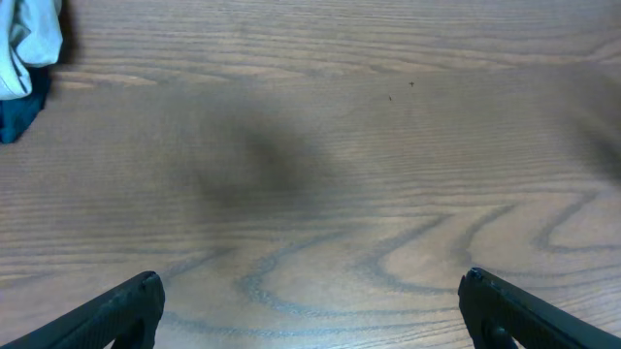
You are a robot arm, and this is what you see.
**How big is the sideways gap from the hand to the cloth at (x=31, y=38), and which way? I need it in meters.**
0.250 m to the left, approximately.

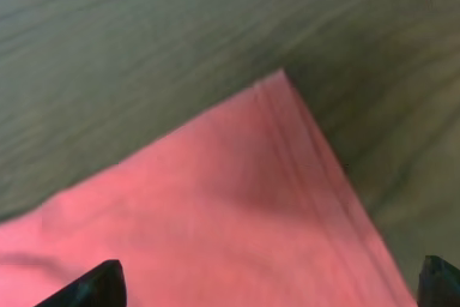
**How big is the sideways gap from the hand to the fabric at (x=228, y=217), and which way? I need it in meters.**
0.021 m to the left, approximately.

